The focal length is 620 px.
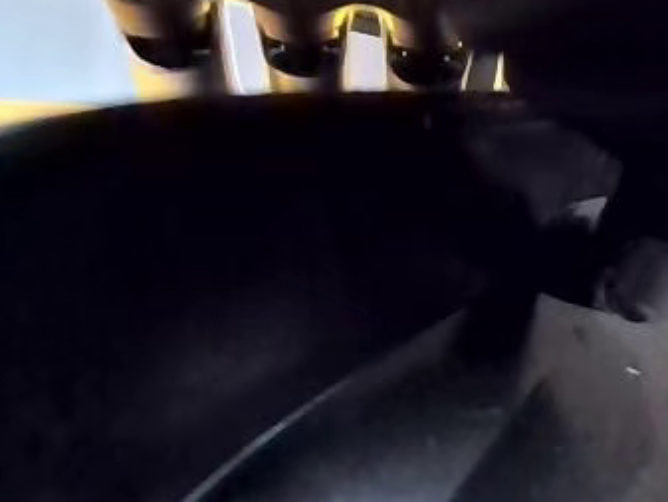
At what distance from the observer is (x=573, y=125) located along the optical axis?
3.39 inches

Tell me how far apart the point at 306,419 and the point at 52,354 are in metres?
0.046

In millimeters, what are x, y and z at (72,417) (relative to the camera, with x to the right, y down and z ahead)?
(-33, 22, 81)

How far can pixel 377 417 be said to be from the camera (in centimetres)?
11.7

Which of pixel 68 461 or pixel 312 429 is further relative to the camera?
pixel 312 429

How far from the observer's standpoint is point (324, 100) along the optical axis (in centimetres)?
9.7

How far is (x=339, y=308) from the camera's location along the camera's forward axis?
10.8cm

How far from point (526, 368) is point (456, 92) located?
0.229ft

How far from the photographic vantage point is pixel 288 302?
0.103 metres

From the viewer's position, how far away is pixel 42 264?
0.080 meters

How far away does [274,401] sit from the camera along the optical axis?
10.3 cm

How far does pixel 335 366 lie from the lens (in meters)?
0.113

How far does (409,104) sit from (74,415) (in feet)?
0.228

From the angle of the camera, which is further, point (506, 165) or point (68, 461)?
point (506, 165)

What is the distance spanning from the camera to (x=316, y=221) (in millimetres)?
99

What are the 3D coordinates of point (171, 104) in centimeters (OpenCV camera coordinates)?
(-2.1, -1.9, 8.7)

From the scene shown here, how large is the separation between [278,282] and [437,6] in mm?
46

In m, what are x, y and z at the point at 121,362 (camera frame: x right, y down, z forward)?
(-0.028, 0.015, 0.085)

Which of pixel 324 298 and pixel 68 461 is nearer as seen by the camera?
pixel 68 461

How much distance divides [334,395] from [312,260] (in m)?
0.029
